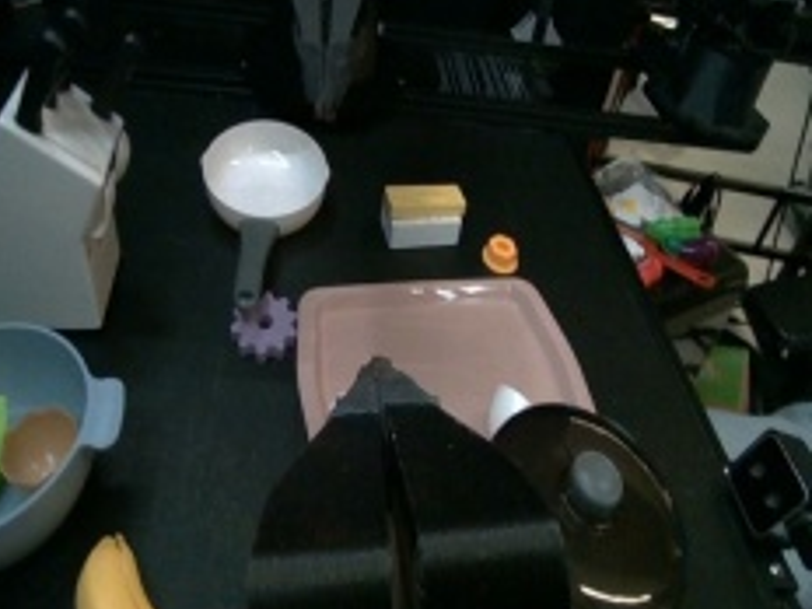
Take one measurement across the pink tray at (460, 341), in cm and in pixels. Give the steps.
Physical size ≈ 22.0 cm
Edge pixels: (298, 360), (571, 354)
Size in the image = √((571 - 298)² + (360 - 354)²) = 273 px
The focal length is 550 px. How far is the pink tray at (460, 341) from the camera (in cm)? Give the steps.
Distance = focal length × physical size / size in the image = 550 × 22.0 / 273 = 44.3 cm
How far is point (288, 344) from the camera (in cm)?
43.0
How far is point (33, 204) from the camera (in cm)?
36.2
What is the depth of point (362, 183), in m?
0.575
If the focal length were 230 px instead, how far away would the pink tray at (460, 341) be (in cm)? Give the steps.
Distance = focal length × physical size / size in the image = 230 × 22.0 / 273 = 18.5 cm
